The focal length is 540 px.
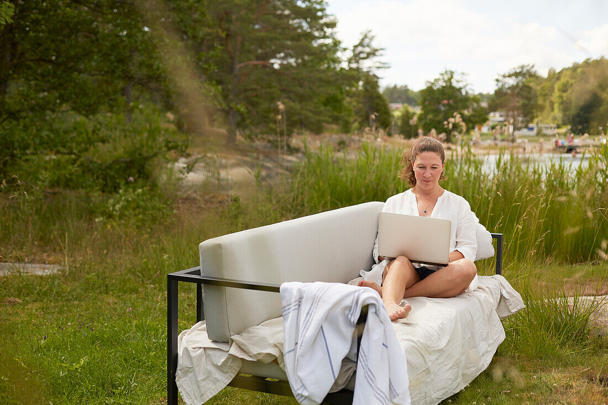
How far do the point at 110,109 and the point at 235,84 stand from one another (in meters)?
7.96

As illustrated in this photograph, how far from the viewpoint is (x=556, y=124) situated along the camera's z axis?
1.05 meters

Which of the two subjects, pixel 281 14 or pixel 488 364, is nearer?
pixel 488 364

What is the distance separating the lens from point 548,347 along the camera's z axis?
8.80 feet

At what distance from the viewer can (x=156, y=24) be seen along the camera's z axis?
19.0ft

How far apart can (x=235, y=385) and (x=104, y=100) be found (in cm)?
467

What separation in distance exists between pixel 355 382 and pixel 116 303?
2380 mm

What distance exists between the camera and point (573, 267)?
4.02 meters

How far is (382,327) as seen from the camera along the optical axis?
171 centimetres

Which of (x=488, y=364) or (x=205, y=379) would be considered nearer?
(x=205, y=379)

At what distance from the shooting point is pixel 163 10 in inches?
229

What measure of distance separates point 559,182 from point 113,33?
15.1ft

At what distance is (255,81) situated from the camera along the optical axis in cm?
1417

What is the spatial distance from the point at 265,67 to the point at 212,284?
42.8ft

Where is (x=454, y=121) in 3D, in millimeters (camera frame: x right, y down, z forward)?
(1435, -771, 5152)

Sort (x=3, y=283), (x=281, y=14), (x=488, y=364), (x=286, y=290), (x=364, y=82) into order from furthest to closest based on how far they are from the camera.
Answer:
(x=364, y=82)
(x=281, y=14)
(x=3, y=283)
(x=488, y=364)
(x=286, y=290)

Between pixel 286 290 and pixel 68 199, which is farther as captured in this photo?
pixel 68 199

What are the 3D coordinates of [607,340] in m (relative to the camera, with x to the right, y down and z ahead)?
(1.57, 0.71, 2.78)

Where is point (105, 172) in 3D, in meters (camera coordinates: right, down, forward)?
(-2.11, -0.32, 5.75)

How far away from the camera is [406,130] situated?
10.1m

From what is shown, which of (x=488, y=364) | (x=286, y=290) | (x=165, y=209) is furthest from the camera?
(x=165, y=209)

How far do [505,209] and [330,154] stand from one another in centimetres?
186

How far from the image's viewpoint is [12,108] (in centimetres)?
536
